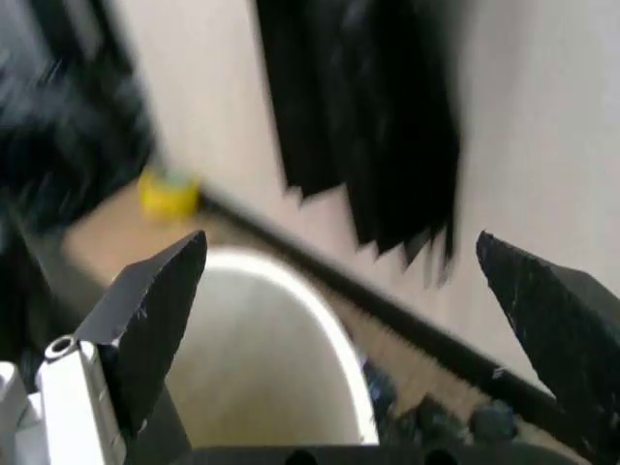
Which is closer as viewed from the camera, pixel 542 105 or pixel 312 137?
pixel 542 105

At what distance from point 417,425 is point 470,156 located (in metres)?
0.288

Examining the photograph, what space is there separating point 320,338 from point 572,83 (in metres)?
0.263

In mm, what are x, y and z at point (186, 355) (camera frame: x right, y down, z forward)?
(-116, 88, 307)

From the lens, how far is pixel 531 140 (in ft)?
0.973

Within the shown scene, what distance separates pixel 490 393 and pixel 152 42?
2.421ft

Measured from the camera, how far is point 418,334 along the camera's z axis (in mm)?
502

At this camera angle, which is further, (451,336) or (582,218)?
(451,336)

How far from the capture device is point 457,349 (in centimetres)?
46.4

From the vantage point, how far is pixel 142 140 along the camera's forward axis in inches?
39.70

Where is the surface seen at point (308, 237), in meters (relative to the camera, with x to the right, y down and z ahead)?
(0.004, 0.004, 0.570)

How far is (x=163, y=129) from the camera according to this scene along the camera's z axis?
0.731 meters

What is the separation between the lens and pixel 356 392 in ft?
0.628

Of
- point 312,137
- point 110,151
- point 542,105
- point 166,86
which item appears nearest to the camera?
point 542,105

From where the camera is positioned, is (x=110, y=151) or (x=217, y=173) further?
(x=110, y=151)

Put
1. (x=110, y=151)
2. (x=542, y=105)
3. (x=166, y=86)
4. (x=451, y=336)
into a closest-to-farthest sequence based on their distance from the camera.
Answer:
(x=542, y=105) < (x=451, y=336) < (x=166, y=86) < (x=110, y=151)

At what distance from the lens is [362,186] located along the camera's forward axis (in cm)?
31.9

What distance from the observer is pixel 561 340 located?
8.1 centimetres

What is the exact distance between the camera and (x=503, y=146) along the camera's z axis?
313 mm

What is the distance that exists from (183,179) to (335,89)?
22.48 inches

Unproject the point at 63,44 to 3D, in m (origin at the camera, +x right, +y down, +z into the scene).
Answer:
(-0.749, -0.441, 0.968)

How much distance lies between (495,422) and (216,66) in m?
0.583

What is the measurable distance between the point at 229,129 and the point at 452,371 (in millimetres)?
483
